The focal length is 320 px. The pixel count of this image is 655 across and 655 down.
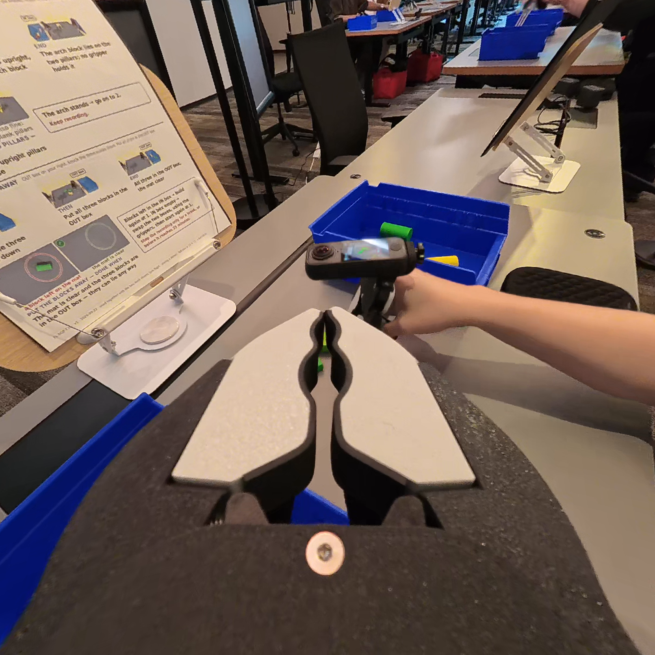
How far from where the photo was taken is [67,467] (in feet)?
0.94

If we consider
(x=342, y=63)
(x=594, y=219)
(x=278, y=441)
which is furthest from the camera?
(x=342, y=63)

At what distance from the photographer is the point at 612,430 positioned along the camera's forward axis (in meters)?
0.37

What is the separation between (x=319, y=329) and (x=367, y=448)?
5.3 centimetres

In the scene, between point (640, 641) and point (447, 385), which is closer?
point (447, 385)

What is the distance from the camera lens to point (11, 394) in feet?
4.56

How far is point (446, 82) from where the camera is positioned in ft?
14.69

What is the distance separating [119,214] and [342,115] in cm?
134.8

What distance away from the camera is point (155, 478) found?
0.207 feet

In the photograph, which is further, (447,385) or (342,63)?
(342,63)

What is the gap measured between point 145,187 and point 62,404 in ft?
1.08

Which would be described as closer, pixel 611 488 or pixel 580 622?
pixel 580 622

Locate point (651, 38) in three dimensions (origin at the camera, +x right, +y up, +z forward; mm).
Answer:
(1374, 1221, 1351)

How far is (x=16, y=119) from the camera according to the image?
0.31m

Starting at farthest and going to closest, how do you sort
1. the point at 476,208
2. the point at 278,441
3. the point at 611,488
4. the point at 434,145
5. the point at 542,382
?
the point at 434,145
the point at 476,208
the point at 542,382
the point at 611,488
the point at 278,441

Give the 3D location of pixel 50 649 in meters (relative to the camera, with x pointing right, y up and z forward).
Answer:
(-0.035, -0.040, 0.039)

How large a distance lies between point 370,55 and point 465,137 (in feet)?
11.70

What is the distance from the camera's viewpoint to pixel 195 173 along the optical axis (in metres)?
0.45

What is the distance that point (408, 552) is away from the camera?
0.162ft

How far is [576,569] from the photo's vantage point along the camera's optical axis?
0.167 feet

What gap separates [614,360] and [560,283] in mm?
262

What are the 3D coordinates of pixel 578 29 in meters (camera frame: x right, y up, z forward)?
(0.465, 0.549, 0.590)

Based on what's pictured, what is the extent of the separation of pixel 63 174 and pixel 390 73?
15.810 ft
